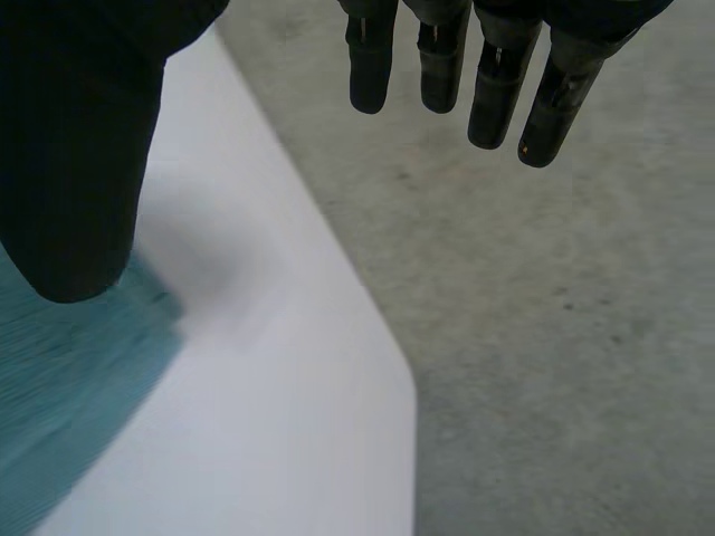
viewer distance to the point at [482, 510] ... 65 cm.
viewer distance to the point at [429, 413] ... 60 cm.
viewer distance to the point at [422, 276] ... 54 cm.
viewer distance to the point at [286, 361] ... 29 cm.
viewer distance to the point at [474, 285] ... 54 cm.
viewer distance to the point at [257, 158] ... 44 cm.
